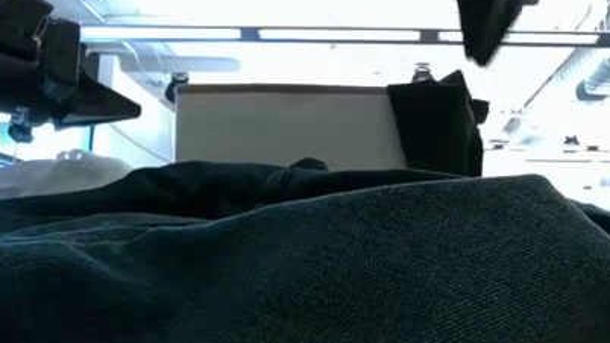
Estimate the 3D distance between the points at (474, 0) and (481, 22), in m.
0.019
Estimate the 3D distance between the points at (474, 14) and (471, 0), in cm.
1.1
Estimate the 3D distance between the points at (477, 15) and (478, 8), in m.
0.006
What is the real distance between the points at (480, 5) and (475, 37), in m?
0.025
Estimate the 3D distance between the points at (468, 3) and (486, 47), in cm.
4.9
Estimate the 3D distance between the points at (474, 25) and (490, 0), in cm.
2.3
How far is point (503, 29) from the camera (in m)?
0.440
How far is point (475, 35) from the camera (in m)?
0.415
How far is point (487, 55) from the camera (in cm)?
44.6
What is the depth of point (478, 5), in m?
0.407
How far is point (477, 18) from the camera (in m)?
0.410
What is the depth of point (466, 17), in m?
0.414
